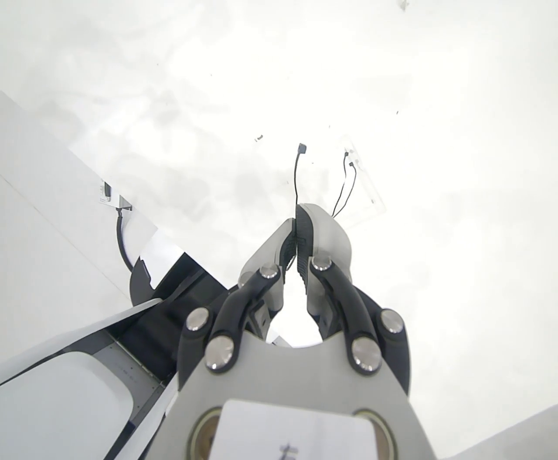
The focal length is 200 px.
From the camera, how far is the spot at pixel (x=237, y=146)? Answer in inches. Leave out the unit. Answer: 10.3
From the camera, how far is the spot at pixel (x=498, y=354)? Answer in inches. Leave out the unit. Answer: 9.9
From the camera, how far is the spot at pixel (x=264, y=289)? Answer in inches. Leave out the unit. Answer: 3.0
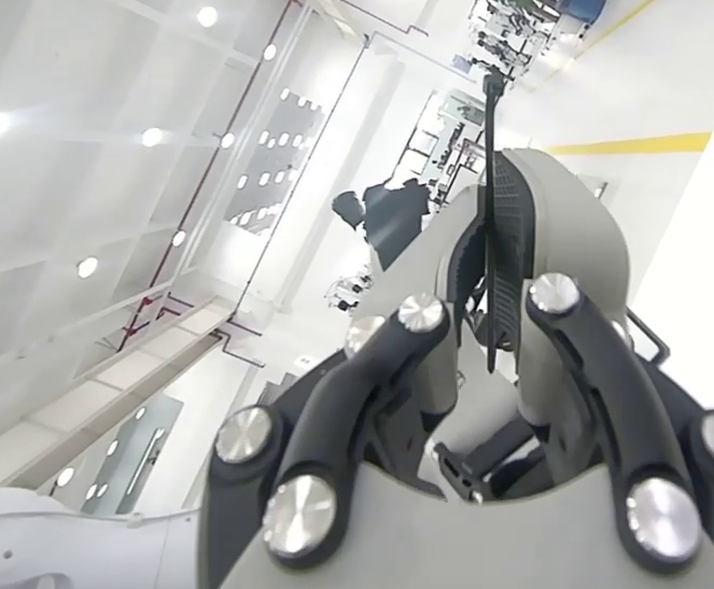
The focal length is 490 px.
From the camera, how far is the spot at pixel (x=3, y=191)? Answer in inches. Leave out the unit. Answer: 213.4
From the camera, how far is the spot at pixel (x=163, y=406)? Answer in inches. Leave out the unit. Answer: 312.1
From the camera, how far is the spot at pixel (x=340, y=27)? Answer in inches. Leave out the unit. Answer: 273.9
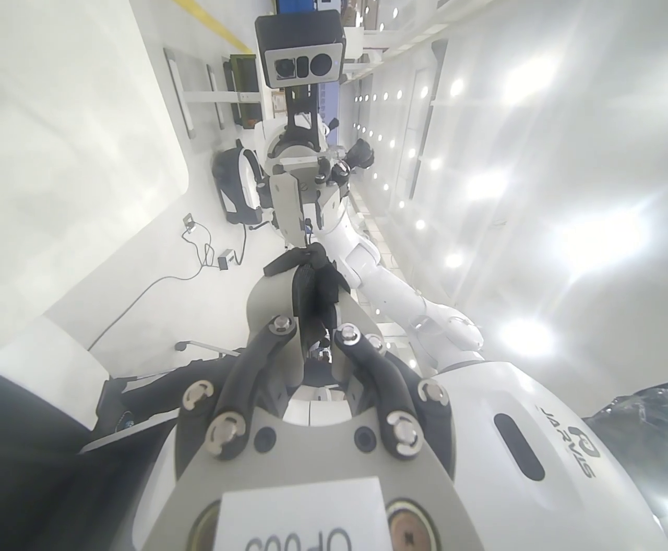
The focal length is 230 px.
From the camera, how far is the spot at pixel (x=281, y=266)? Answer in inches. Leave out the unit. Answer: 5.1
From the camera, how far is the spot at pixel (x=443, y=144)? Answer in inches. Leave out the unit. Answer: 189.3
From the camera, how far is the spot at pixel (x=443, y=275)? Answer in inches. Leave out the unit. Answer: 201.0
